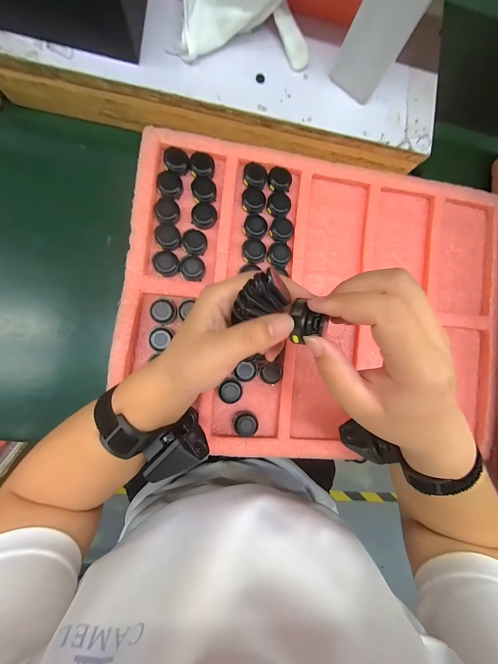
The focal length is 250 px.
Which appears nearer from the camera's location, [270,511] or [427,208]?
[270,511]

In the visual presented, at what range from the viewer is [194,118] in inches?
11.18

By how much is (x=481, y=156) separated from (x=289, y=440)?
20.71 inches

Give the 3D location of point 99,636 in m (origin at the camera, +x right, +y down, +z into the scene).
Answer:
(-0.094, 0.191, 0.157)

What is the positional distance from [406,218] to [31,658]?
53.5cm

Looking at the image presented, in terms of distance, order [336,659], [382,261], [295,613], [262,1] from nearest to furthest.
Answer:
[336,659], [295,613], [262,1], [382,261]

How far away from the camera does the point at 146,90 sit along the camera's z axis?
0.846 feet

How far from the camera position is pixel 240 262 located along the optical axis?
0.315 m

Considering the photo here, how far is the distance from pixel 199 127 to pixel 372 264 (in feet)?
0.896

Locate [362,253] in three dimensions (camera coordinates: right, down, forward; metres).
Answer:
(0.151, -0.105, 0.332)

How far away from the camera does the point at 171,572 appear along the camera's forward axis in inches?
7.38

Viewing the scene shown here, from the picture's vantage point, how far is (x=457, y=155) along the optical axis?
41.9 centimetres

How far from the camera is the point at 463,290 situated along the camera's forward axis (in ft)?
1.174

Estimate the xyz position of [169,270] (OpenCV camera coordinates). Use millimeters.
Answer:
(-93, -72, 294)

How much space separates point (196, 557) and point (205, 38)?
47.6 centimetres

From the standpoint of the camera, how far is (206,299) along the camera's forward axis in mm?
180

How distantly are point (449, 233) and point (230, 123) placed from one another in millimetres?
328

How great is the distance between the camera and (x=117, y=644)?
0.156m

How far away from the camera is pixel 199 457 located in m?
0.218

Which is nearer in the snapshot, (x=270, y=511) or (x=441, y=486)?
(x=441, y=486)

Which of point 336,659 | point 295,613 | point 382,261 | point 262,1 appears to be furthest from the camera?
point 382,261

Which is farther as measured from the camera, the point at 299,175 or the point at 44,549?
the point at 299,175

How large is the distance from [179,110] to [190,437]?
1.132 feet
